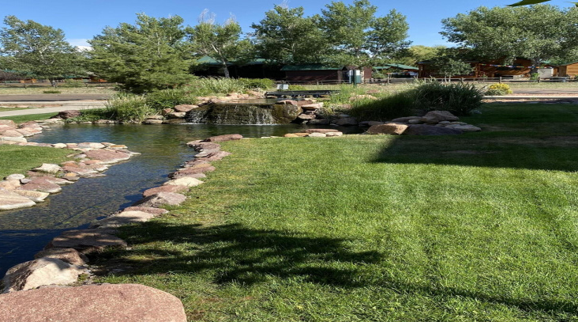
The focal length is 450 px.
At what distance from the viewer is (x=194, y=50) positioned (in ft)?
148

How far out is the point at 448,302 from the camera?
122 inches

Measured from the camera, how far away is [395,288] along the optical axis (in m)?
3.32

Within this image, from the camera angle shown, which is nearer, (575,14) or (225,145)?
(225,145)

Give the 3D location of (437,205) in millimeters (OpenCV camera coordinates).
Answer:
(1723, 510, 5253)

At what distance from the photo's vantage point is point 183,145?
12.4 m

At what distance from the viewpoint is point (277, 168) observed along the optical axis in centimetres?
769

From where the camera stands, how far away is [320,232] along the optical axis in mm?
4476

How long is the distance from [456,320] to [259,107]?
55.5 ft

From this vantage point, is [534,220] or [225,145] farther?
[225,145]

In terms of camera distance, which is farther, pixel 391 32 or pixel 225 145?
pixel 391 32

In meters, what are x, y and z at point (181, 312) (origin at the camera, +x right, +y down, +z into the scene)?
(-0.68, 0.94, 2.83)

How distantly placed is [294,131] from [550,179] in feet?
34.1

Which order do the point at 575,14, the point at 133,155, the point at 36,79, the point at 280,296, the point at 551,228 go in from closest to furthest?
the point at 280,296 < the point at 551,228 < the point at 133,155 < the point at 575,14 < the point at 36,79

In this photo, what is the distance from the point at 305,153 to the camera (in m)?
9.04

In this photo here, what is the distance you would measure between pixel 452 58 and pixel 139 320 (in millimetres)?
49791

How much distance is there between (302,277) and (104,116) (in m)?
18.2

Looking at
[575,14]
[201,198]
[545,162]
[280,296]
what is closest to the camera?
[280,296]

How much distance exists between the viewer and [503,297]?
3131 millimetres

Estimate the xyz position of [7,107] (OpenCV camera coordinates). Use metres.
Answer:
(-15.75, -3.01, 24.77)

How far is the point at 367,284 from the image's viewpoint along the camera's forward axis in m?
3.39

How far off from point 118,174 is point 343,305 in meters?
6.67

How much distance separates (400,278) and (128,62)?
20778 mm
